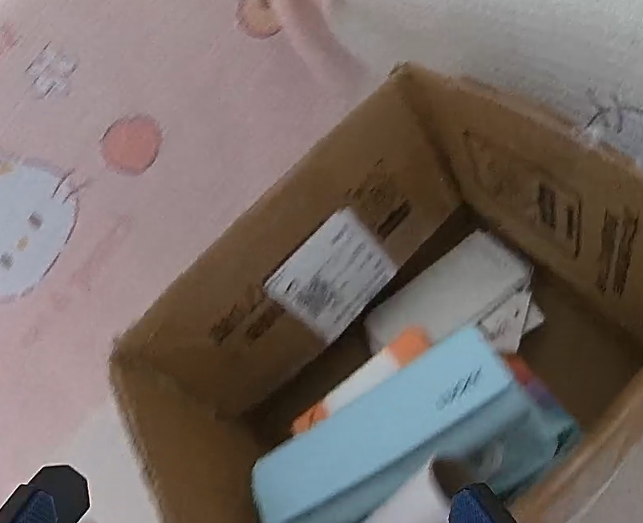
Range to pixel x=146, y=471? Approx. 245 millimetres
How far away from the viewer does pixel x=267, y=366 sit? Approx. 374 millimetres
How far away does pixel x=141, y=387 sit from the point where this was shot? Approx. 306 millimetres
